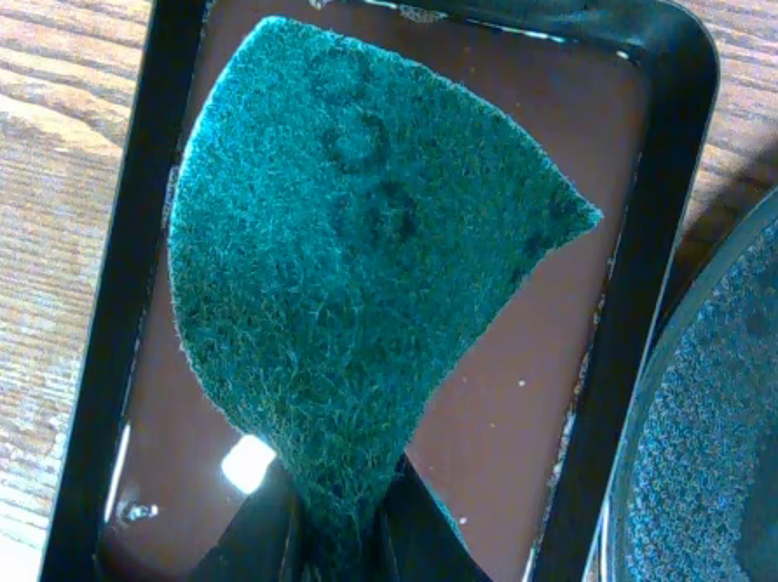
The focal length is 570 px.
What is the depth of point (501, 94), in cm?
21.5
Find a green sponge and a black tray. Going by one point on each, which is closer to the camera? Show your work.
Green sponge: pixel (375, 206), depth ≈ 7.6 cm
Black tray: pixel (642, 27), depth ≈ 19.1 cm
Depths: 7.6 < 19.1
Closer: green sponge
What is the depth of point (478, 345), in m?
0.221
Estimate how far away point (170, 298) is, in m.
0.229
